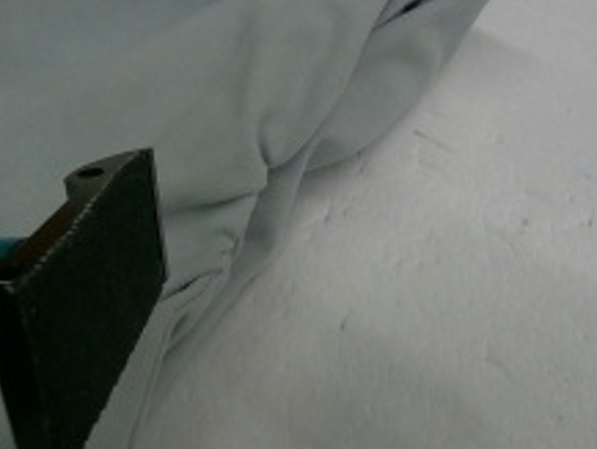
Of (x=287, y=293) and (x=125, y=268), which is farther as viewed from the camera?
(x=287, y=293)

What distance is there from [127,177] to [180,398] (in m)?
0.08

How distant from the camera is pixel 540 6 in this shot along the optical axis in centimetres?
21.2

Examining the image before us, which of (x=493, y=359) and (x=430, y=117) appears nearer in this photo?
(x=493, y=359)

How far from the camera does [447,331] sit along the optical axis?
0.508ft

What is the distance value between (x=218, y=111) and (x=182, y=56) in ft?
0.08

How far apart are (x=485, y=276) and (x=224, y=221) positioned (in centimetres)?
7.2

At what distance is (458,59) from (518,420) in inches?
4.67

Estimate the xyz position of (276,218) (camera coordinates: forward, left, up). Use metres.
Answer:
(0.164, 0.006, 0.002)

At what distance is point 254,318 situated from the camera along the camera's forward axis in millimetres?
159

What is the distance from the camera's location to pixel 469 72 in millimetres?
197

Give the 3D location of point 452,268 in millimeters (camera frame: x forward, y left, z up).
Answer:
(163, -43, -12)

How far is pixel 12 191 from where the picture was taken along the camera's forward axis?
167mm

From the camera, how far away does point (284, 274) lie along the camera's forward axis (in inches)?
6.49

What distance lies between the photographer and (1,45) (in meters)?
0.20

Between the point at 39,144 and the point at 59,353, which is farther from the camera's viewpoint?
the point at 39,144

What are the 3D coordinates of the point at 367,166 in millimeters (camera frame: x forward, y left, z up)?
(180, -21, 18)

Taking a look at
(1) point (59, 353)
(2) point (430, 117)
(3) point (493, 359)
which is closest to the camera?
(1) point (59, 353)

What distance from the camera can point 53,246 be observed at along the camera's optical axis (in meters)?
0.07

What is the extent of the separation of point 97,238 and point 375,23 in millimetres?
102

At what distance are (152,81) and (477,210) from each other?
0.327ft

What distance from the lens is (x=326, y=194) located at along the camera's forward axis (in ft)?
0.58

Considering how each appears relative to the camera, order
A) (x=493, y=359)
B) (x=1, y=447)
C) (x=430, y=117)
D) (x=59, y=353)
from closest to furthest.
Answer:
1. (x=59, y=353)
2. (x=1, y=447)
3. (x=493, y=359)
4. (x=430, y=117)
